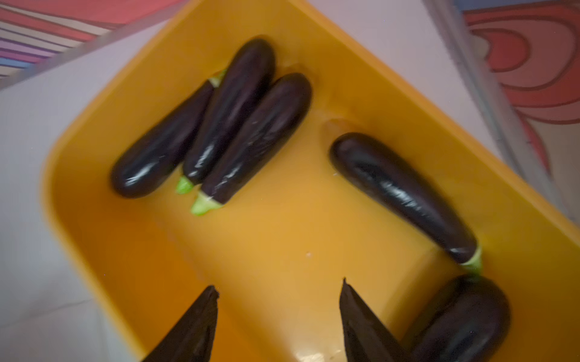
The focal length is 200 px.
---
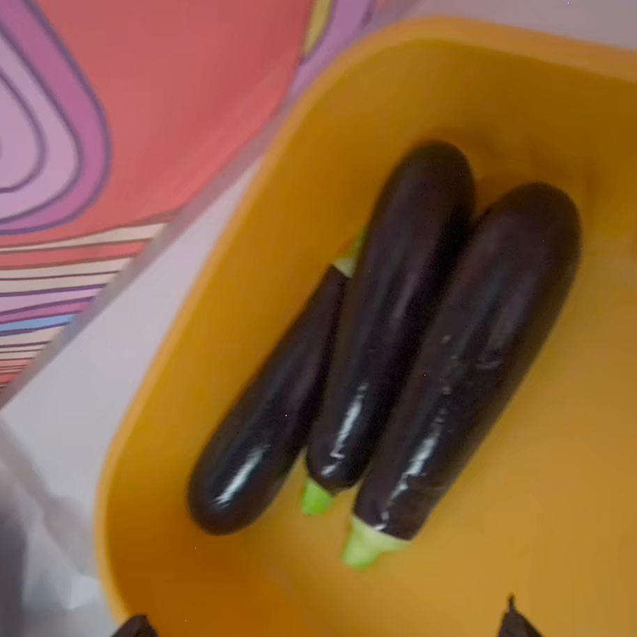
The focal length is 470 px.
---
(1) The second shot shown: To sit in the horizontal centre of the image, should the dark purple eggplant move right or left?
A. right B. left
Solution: B.
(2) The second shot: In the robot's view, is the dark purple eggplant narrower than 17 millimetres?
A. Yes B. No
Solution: B.
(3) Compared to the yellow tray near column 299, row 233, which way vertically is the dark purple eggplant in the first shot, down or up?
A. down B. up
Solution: B.
